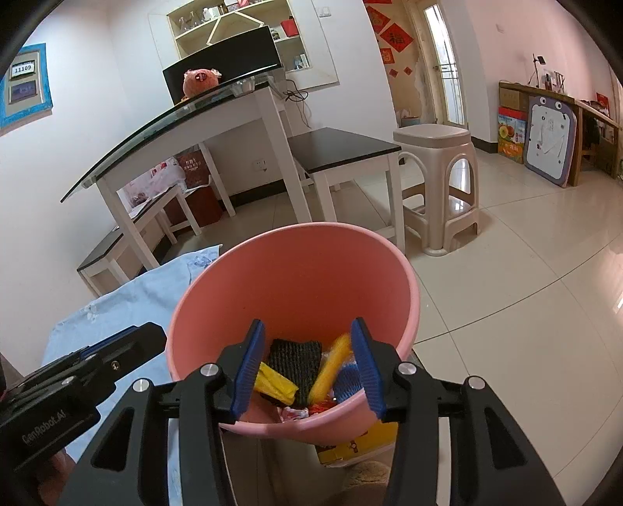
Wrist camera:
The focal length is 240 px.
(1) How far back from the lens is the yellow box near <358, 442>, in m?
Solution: 0.262 m.
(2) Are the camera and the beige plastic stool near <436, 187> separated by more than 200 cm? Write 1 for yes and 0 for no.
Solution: 0
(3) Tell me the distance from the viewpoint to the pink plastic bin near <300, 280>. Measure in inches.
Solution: 11.5 in.
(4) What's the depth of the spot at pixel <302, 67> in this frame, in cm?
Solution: 131.3 cm.
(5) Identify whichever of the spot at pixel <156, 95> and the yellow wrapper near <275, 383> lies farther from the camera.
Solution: The spot at pixel <156, 95>.
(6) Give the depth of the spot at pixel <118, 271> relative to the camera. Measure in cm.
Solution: 82.4 cm.
